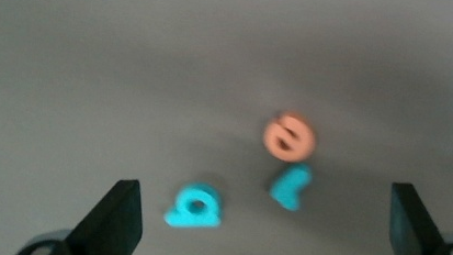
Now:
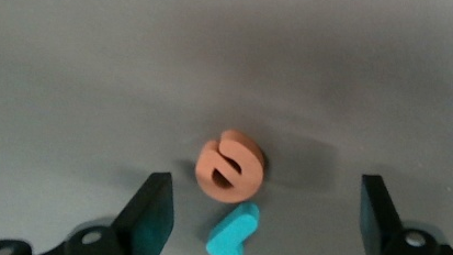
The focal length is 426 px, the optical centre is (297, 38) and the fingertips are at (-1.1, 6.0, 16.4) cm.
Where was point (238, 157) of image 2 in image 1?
[295, 130]
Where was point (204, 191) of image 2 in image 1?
[271, 152]
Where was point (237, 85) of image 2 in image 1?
[293, 80]
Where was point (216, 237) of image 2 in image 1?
[277, 186]
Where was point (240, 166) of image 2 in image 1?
[297, 136]
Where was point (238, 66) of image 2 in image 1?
[294, 67]
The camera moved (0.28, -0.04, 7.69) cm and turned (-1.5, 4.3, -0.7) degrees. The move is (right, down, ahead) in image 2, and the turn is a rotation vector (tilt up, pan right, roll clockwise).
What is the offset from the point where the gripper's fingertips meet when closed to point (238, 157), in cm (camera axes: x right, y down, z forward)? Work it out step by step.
Same point in image 1: (295, 130)
Lens distortion: small
With the camera's turn undone = (295, 130) rotated by (1.5, -4.3, 0.7) degrees = (262, 118)
Disparity in y = 118 - 157 = -39 px
Pixels from centre = 118 - 38 = 80 px
Depth = (focal length * move down - pixels from centre * move ahead) / disparity = (426 * (-0.04) - 80 * 7.69) / (-39) = (-17.04 - 615.2) / (-39) = -632.24 / (-39) = 16.2 cm
Right of the camera = (x - centre x) * depth / focal length = (238 - 297) * 16.2 / 426 = -2.2 cm
Down from the camera = (y - centre y) * depth / focal length = (157 - 38) * 16.2 / 426 = 4.5 cm
From the fingertips = (right, down, depth) - fingertips = (-2.2, 4.5, 16.2) - (-1.1, 6.0, 16.4) = (-1.1, -1.5, -0.2) cm
Between the fingers? maybe
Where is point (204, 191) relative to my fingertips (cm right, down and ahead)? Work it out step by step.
Same point in image 1: (271, 152)
Lens distortion: small
With the camera's turn undone = (271, 152) rotated by (1.5, -4.3, 0.7) degrees = (238, 140)
Disparity in y = 140 - 191 = -51 px
Pixels from centre = 140 - 38 = 102 px
Depth = (focal length * move down - pixels from centre * move ahead) / disparity = (426 * (-0.04) - 102 * 7.69) / (-51) = (-17.04 - 784.38) / (-51) = -801.42 / (-51) = 15.7 cm
Right of the camera = (x - centre x) * depth / focal length = (204 - 297) * 15.7 / 426 = -3.4 cm
Down from the camera = (y - centre y) * depth / focal length = (191 - 38) * 15.7 / 426 = 5.6 cm
From the fingertips = (right, down, depth) - fingertips = (-3.4, 5.6, 15.7) - (-1.1, 6.0, 16.4) = (-2.3, -0.4, -0.7) cm
Between the fingers? maybe
